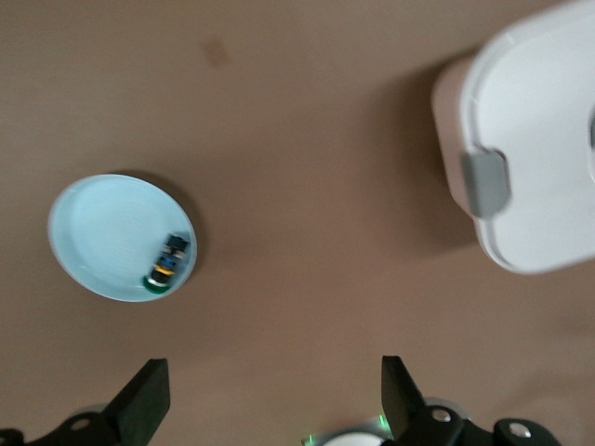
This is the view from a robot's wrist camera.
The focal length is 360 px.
How far should I advance the hand so its fingertips are level with the green cap at (156, 289)? Answer in a sentence.
Along the tool axis, the green cap at (156, 289) sits beyond the tool tip by 321 mm.

How far is the green cap at (156, 289) displaced sideways from the gripper fingers? Answer in a sentence.
The sideways correction needed to align the end effector with the green cap at (156, 289) is 186 mm to the left.

